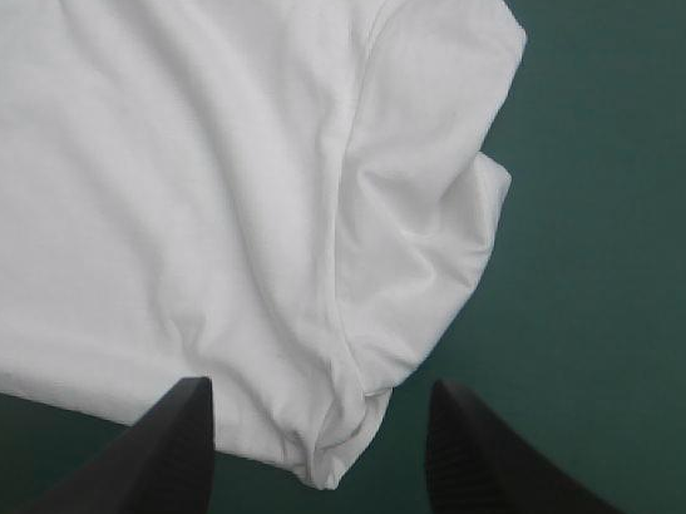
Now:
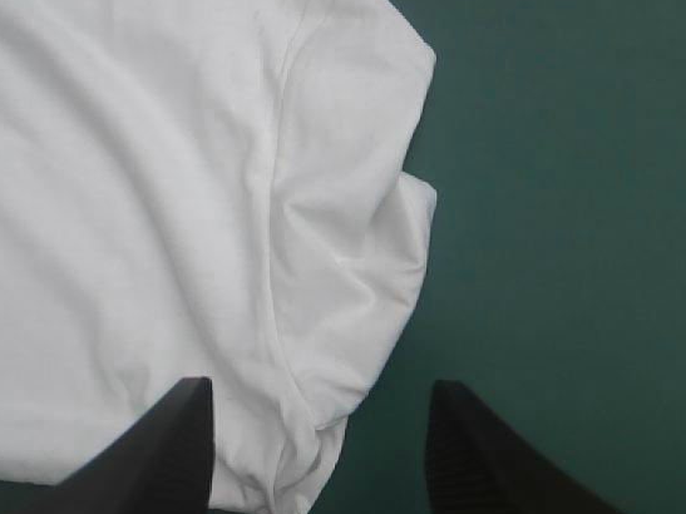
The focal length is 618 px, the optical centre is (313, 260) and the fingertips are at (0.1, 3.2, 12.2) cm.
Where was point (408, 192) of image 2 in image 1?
[483, 172]
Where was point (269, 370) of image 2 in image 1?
[323, 331]
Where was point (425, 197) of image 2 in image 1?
[499, 180]
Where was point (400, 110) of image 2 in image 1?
[485, 89]
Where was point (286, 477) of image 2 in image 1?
[329, 437]
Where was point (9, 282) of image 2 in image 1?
[77, 217]
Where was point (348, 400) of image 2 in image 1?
[397, 371]
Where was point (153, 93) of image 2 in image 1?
[238, 46]
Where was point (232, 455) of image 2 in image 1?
[277, 410]
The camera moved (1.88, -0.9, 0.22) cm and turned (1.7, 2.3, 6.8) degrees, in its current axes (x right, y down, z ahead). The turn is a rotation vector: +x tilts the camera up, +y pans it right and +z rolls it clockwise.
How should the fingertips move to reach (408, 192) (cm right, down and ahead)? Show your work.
Same point in image 1: (483, 172)
Lens distortion: small
Corrected for the turn = (483, 172) rotated by (-1.7, -2.3, -6.8) degrees = (446, 174)
Shift in x = 446 - 408 = 38 px
Pixels from centre = 446 - 313 = 133 px
Depth = (focal length · move right - pixels from centre · move ahead) / shift = (618 · 1.88 - 133 · 0.22) / 38 = (1161.84 - 29.26) / 38 = 1132.58 / 38 = 29.8 cm
Right of the camera = (x - centre x) · depth / focal length = (408 - 313) · 29.8 / 618 = 4.6 cm
Down from the camera = (y - centre y) · depth / focal length = (192 - 260) · 29.8 / 618 = -3.3 cm
Offset = (right, down, depth) - fingertips = (4.6, -3.3, 29.8) - (0.1, 3.2, 12.2) = (4.5, -6.5, 17.6) cm
Would the fingertips close on that exact spot? no
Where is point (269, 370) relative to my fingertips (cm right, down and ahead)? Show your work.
Same point in image 1: (323, 331)
Lens distortion: small
Corrected for the turn = (323, 331) rotated by (-1.7, -2.3, -6.8) degrees = (308, 349)
Shift in x = 308 - 269 = 39 px
Pixels from centre = 308 - 313 = -5 px
Depth = (focal length · move right - pixels from centre · move ahead) / shift = (618 · 1.88 - (-5) · 0.22) / 39 = (1161.84 - (-1.1)) / 39 = 1162.94 / 39 = 29.8 cm
Right of the camera = (x - centre x) · depth / focal length = (269 - 313) · 29.8 / 618 = -2.1 cm
Down from the camera = (y - centre y) · depth / focal length = (370 - 260) · 29.8 / 618 = 5.3 cm
Offset = (right, down, depth) - fingertips = (-2.1, 5.3, 29.8) - (0.1, 3.2, 12.2) = (-2.2, 2.1, 17.6) cm
Would the fingertips close on that exact spot? no
